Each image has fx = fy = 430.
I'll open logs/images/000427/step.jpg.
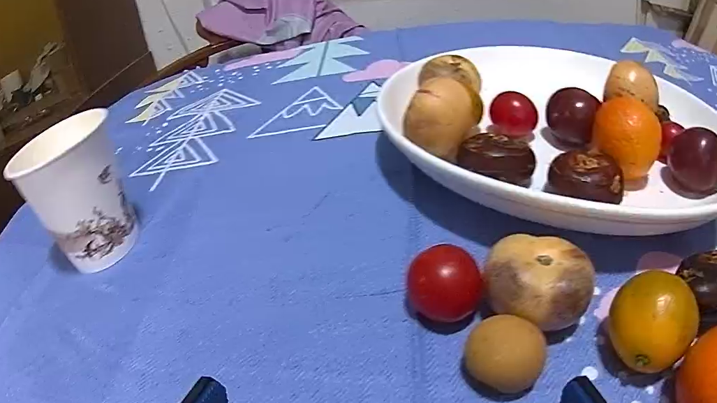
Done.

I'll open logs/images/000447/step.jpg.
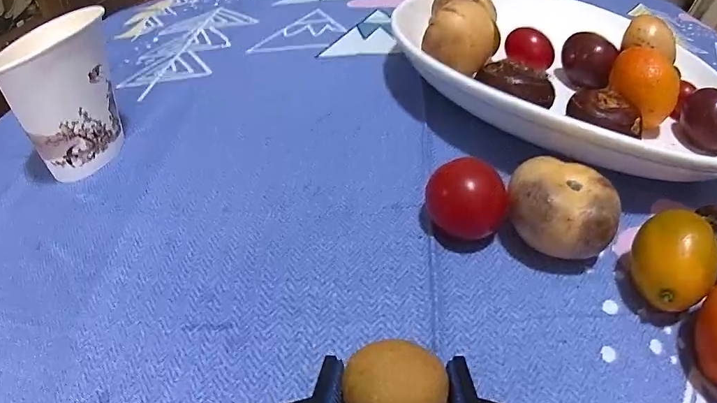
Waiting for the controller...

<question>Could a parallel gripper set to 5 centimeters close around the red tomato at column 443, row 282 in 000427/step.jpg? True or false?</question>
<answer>True</answer>
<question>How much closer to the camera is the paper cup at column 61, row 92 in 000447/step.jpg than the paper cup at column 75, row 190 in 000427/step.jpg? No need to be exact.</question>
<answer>3 centimeters</answer>
